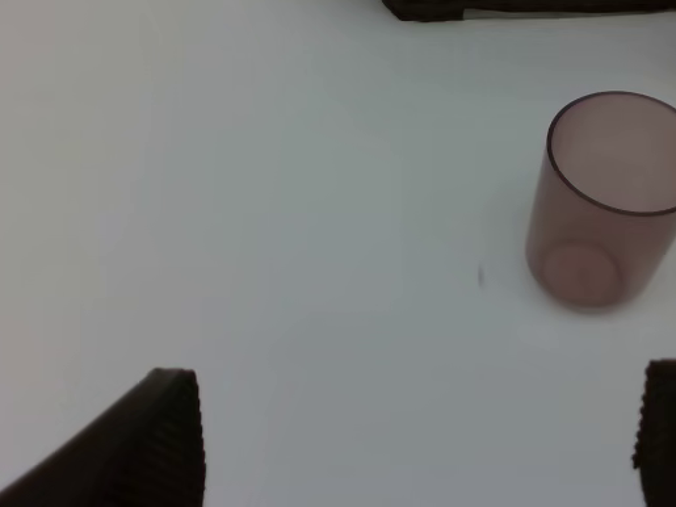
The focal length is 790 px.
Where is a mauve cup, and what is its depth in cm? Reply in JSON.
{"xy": [625, 172], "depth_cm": 37.6}
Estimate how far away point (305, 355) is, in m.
0.389
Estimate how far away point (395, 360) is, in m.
0.388
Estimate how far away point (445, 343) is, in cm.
39.3
